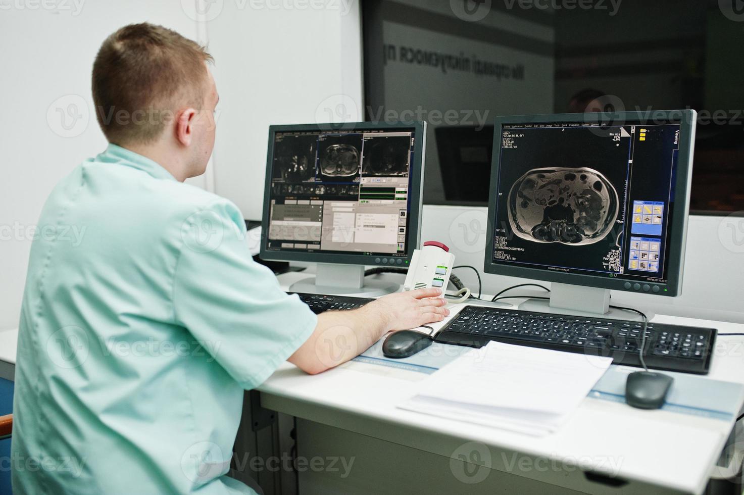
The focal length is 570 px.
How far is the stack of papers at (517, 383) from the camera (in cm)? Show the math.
Edges: (398, 406), (611, 359)
Real size: about 35.4 cm
Apparent size = sqrt((611 - 398)^2 + (406 - 359)^2) = 218 px
Distance from the camera = focal length * real size / apparent size = 570 * 35.4 / 218 = 92.6 cm
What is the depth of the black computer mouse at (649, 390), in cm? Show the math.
Edges: (625, 386), (671, 386)
Real size: about 7.2 cm
Apparent size = 671 - 625 = 46 px
Distance from the camera = focal length * real size / apparent size = 570 * 7.2 / 46 = 89.2 cm
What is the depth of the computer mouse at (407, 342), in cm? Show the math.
Edges: (382, 347), (432, 339)
Real size: about 10.2 cm
Apparent size = sqrt((432 - 382)^2 + (347 - 339)^2) = 51 px
Distance from the camera = focal length * real size / apparent size = 570 * 10.2 / 51 = 114.0 cm
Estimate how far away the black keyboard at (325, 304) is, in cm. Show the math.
Edges: (287, 293), (373, 299)
Real size: about 22.1 cm
Apparent size = sqrt((373 - 287)^2 + (299 - 293)^2) = 86 px
Distance from the camera = focal length * real size / apparent size = 570 * 22.1 / 86 = 146.5 cm
